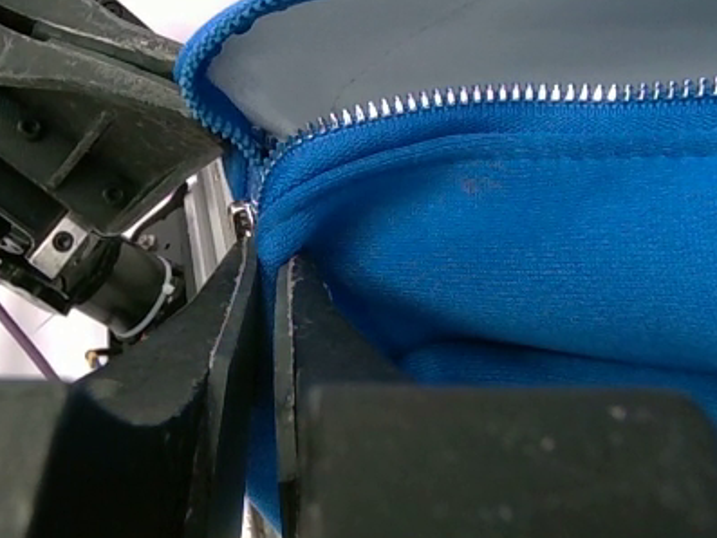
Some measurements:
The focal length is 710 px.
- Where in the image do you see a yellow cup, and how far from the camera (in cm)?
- This image doesn't seem to have a yellow cup in it.
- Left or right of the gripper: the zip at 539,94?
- right
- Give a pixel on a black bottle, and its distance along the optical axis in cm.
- This photo doesn't show any black bottle.
